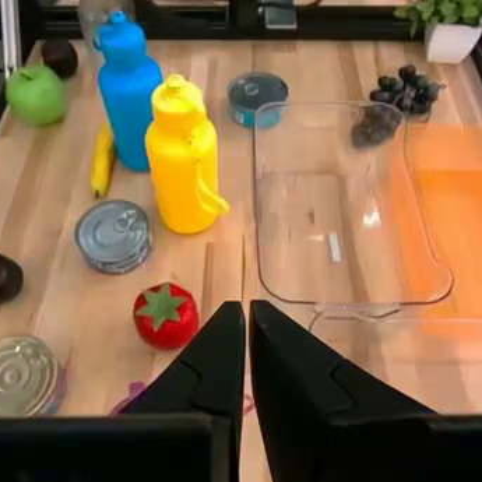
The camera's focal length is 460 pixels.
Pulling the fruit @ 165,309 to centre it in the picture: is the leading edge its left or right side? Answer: right
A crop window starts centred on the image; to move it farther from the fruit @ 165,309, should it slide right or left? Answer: right
